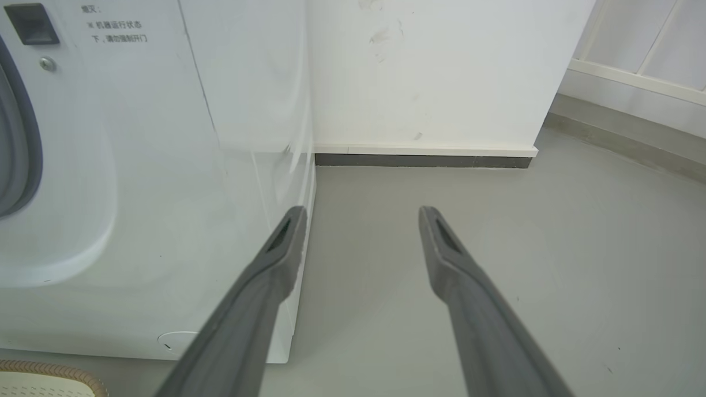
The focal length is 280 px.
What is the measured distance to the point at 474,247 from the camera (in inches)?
25.69

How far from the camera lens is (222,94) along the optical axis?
19.2cm

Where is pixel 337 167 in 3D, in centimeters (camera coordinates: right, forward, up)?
(-5.1, 90.1, 9.8)

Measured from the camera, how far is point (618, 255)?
0.638 meters

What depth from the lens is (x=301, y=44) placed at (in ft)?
1.829

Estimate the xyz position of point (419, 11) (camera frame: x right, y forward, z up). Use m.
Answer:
(0.152, 0.644, 0.428)

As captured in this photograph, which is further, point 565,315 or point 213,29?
point 565,315

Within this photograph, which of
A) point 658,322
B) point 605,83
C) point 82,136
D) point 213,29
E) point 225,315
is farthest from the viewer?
point 605,83

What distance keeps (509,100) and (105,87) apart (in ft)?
2.800

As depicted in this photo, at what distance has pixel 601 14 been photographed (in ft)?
3.282

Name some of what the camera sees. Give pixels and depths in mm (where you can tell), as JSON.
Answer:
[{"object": "white wall", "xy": [423, 69], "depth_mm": 720}, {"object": "grey seal", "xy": [30, 156]}]

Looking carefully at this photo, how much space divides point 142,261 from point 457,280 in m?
0.293

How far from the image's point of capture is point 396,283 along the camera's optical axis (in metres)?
0.578

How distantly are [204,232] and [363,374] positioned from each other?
1.161ft

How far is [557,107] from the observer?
1178mm

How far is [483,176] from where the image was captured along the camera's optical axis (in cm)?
87.0

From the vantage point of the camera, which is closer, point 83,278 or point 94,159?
point 94,159

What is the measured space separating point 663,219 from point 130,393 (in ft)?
4.086
